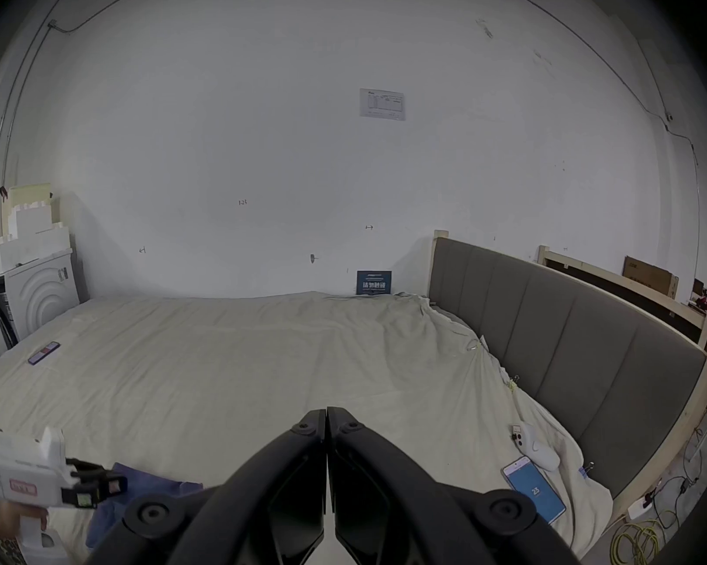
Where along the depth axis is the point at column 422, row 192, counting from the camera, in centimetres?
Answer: The depth is 117.7 centimetres.
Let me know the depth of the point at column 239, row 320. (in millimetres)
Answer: It's roughly 859 millimetres from the lens.
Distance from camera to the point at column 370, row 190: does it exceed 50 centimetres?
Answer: yes
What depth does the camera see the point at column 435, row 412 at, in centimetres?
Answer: That's 45.9 centimetres.
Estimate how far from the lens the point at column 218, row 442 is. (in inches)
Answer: 13.7 inches from the camera.
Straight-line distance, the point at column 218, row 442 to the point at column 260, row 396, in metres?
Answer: I'd say 0.151 metres.
